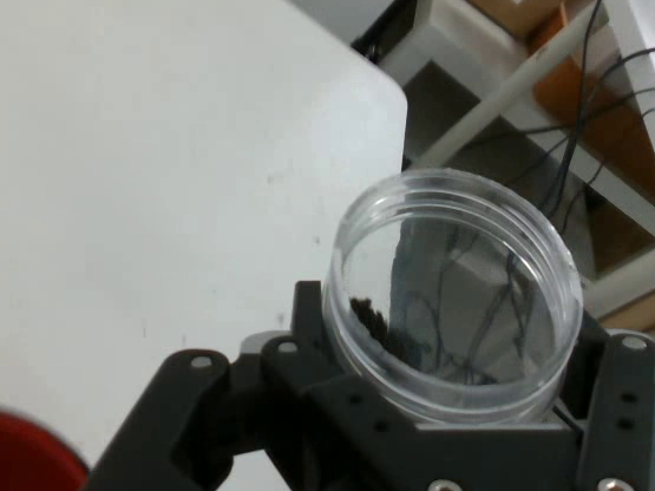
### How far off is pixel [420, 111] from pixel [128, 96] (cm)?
101.2 centimeters

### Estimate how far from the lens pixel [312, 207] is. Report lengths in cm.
67.0 centimeters

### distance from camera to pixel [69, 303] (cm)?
47.7 centimeters

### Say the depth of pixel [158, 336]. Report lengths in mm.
506 millimeters

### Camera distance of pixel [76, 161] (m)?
0.534 meters

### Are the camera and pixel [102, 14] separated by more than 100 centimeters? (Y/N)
N

